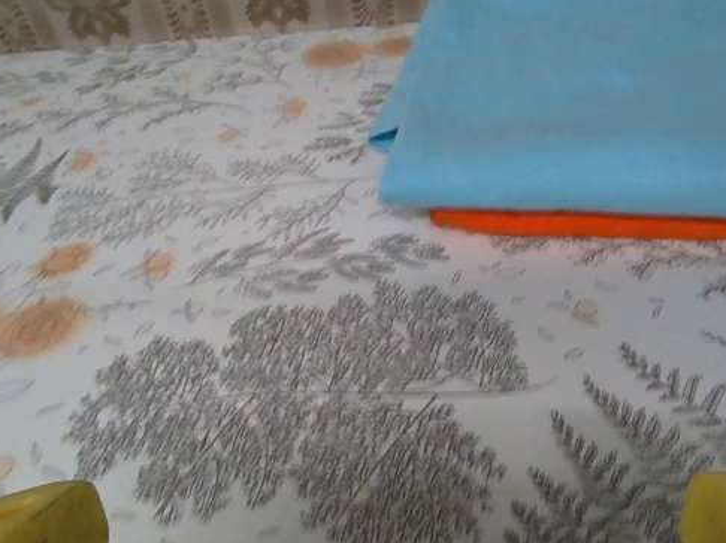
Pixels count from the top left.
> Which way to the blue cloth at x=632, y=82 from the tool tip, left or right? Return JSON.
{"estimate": "right"}
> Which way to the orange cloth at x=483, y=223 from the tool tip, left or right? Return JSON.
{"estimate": "right"}
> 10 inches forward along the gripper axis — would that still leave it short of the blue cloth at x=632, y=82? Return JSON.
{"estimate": false}
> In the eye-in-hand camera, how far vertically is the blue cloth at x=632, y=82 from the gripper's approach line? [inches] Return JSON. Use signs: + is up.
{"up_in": 1.8}
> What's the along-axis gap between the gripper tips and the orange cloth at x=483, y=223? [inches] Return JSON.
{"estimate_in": 6.1}
